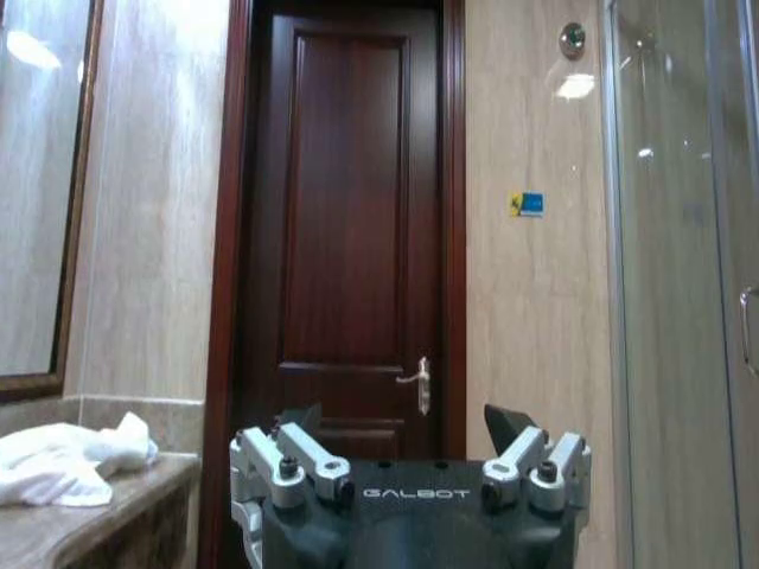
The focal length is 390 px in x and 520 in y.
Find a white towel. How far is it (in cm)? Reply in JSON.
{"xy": [59, 462], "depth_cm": 82.2}
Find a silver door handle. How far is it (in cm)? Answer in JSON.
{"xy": [422, 378], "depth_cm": 133.0}
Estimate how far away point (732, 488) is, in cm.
89.3
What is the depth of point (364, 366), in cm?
134.7
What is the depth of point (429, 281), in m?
1.39
